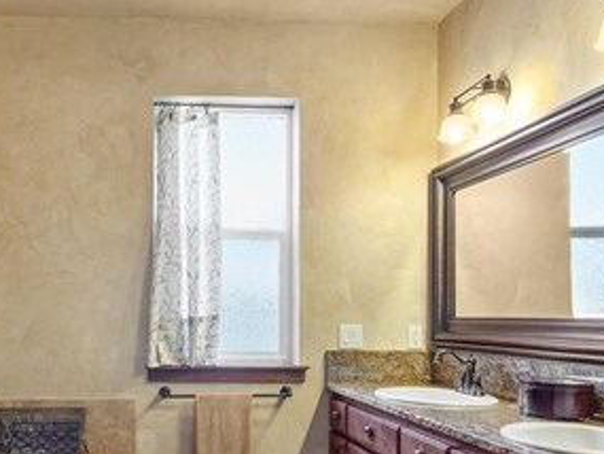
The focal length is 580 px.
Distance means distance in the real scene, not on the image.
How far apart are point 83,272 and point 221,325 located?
724mm

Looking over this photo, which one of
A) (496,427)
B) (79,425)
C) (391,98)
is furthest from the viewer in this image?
(391,98)

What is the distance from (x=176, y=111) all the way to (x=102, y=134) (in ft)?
1.22

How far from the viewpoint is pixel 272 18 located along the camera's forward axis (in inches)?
116

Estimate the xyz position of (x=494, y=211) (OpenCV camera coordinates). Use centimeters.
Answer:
(75, -4, 271)

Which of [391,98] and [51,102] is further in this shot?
[391,98]

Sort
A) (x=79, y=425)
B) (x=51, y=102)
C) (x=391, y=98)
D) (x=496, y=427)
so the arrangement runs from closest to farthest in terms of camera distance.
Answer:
1. (x=496, y=427)
2. (x=79, y=425)
3. (x=51, y=102)
4. (x=391, y=98)

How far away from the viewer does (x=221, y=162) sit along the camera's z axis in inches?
115

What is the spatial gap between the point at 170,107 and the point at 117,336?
1.14m

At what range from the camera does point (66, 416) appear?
7.33 feet

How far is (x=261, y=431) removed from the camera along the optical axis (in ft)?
8.88

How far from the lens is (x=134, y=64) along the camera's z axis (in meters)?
2.78

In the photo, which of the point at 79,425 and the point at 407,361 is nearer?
the point at 79,425

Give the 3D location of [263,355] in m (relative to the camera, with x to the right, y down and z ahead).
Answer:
(-0.20, 0.64, 2.86)

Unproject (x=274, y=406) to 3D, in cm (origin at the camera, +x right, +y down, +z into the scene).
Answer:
(-14, 86, 274)

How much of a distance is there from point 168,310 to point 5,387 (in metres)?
0.85

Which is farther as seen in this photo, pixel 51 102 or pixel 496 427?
pixel 51 102

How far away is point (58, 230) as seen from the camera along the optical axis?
2.56 metres

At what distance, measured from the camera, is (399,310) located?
2988 millimetres

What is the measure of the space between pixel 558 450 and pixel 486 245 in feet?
4.25

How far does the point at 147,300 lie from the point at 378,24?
1.74 m

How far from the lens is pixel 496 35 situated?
2.78 meters

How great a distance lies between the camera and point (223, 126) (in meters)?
3.00
